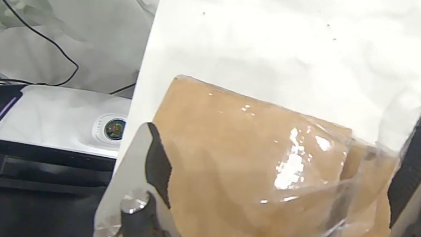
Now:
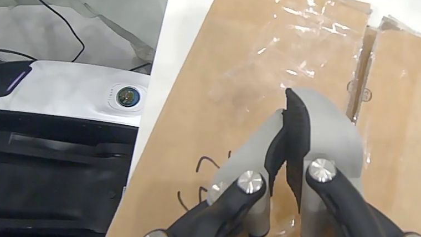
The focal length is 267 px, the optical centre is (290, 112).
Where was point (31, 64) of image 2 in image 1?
[22, 89]
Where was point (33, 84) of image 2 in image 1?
[23, 112]
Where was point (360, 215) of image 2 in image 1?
moved
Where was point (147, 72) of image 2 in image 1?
hidden
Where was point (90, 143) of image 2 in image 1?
[81, 169]
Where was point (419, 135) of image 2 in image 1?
out of view
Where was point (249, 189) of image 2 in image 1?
moved
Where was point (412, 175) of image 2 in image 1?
out of view
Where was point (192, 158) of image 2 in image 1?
out of view
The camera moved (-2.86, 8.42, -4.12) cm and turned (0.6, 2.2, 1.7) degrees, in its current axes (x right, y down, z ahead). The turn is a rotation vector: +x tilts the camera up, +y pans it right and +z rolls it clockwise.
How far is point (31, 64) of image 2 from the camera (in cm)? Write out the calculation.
Same point in image 1: (22, 89)
Lens distortion: too large to triangulate
Depth by eye ≈ 60.5 cm
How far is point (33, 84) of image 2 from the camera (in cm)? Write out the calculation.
Same point in image 1: (23, 112)
Lens distortion: too large to triangulate
Depth by eye ≈ 57.8 cm
